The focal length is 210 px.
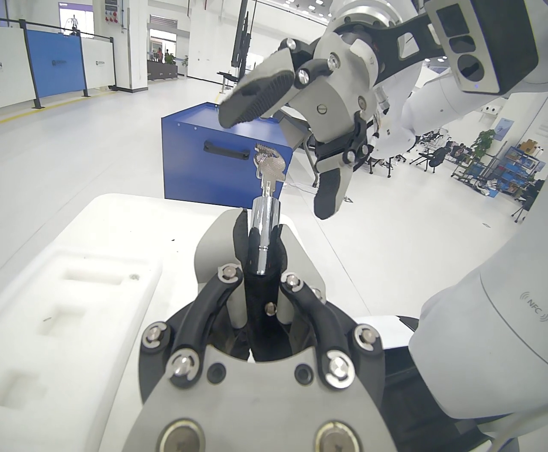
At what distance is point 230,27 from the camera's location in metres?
5.53

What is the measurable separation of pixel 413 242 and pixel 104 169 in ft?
10.16

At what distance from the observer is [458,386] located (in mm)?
270

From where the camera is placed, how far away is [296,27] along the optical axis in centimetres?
516.9

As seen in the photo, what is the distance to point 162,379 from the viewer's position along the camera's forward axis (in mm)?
55

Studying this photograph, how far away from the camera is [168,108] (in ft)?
14.19

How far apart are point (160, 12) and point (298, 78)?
27.207ft

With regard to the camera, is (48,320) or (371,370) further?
(48,320)

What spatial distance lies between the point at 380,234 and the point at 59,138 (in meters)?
3.64

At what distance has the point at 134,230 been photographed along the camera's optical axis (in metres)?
0.50

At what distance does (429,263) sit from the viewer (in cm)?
182.5

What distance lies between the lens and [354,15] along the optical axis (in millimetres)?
154

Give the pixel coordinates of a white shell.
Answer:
(532, 299)

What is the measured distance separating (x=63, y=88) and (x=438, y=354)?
214.84 inches

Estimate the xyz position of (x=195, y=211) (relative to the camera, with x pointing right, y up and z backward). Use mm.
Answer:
(-202, 54, -617)

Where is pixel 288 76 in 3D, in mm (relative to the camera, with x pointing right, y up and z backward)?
(17, 101, -132)

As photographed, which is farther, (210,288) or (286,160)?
(286,160)

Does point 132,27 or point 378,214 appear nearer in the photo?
point 378,214
